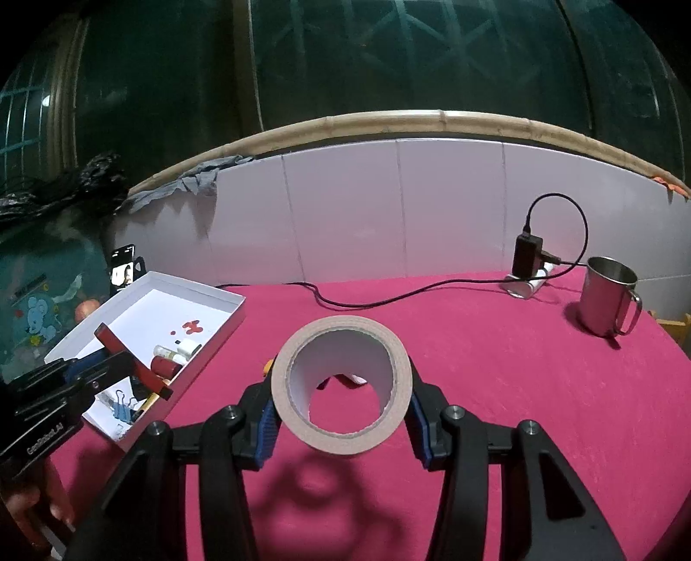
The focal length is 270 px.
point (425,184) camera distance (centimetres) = 41.1
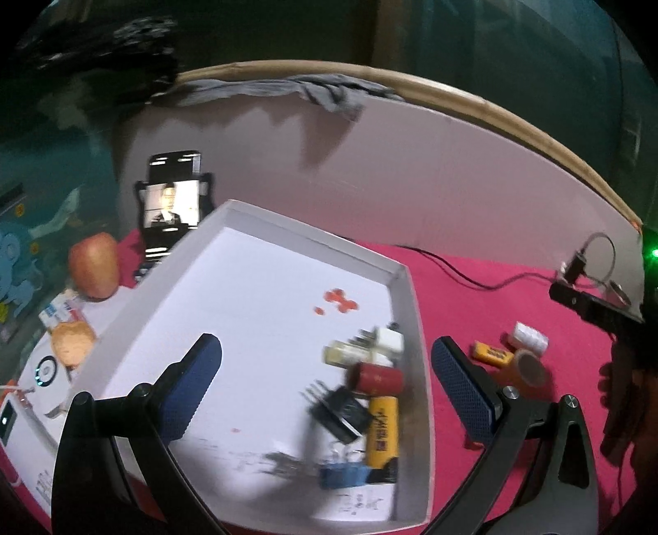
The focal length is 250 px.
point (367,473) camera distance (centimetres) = 14.3
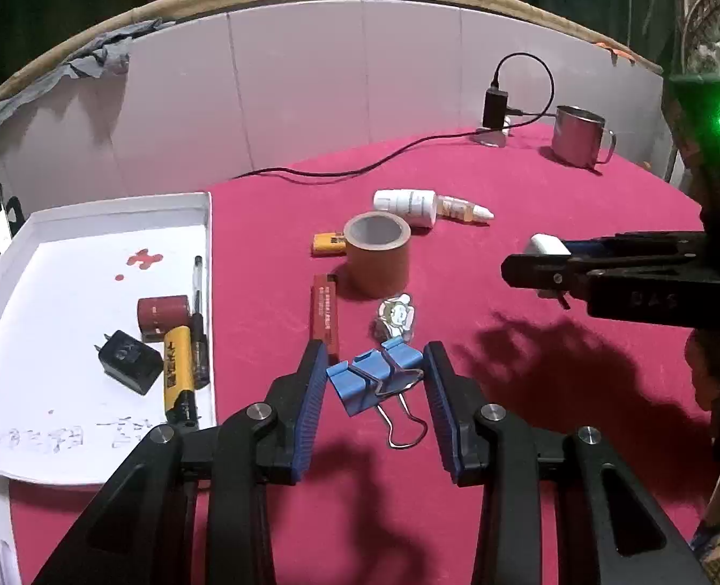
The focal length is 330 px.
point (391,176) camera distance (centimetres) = 41.7
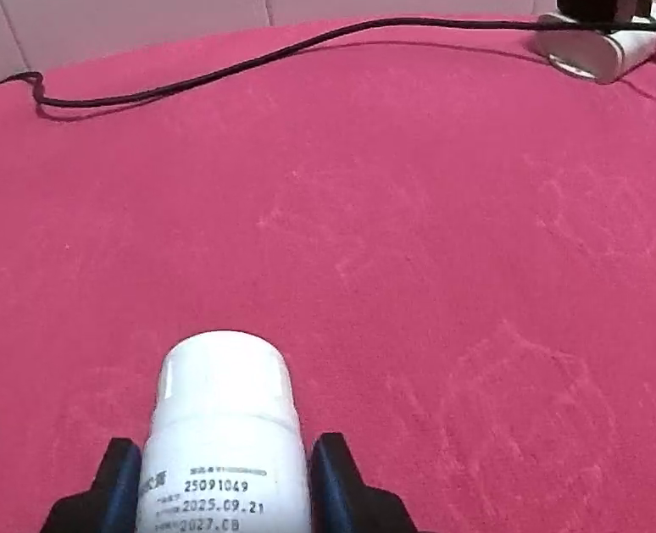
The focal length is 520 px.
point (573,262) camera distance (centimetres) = 16.8
